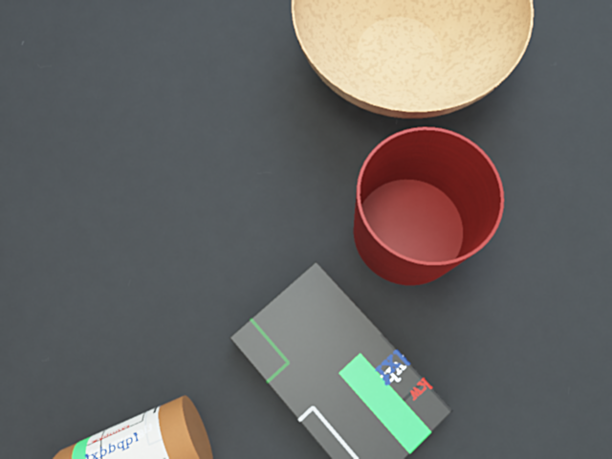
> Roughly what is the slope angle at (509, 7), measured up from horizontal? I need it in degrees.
60
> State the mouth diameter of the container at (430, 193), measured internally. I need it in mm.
80
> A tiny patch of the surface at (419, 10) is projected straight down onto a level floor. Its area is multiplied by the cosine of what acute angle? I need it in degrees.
33
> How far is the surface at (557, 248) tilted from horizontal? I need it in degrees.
0
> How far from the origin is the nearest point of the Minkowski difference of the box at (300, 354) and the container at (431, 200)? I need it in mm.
26
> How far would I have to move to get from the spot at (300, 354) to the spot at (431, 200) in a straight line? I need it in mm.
141
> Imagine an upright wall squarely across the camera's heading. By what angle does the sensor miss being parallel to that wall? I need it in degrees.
74
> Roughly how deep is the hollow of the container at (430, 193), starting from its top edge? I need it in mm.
73
